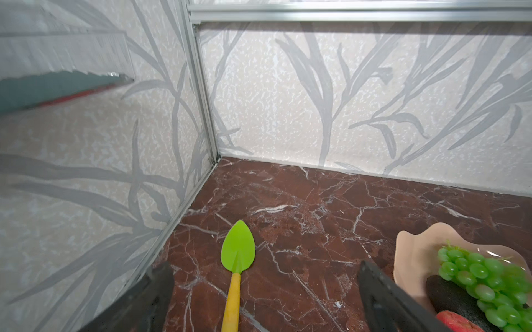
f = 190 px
Q: In the wrist camera's image, what's the vertical gap between the avocado and the gripper's pointing direction?
a: up: 21.6cm b: down: 21.6cm
A: b
Q: the green spade less than 20cm from the end effector fingertips
a: Yes b: No
A: b
Q: Teleop check — nudging the hand 30cm forward, would it still be short of the avocado?
a: Yes b: No
A: b
